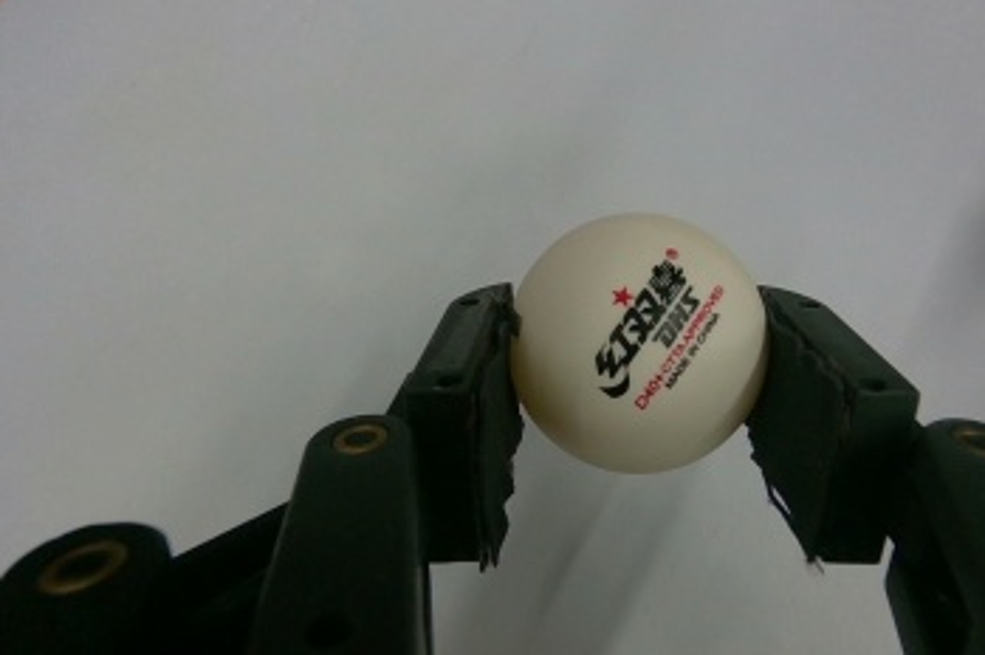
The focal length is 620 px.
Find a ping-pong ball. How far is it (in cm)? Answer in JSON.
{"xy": [639, 343], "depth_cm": 7.1}
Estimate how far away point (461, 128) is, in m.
0.190
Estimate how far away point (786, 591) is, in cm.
14.7
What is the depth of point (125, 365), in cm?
16.7
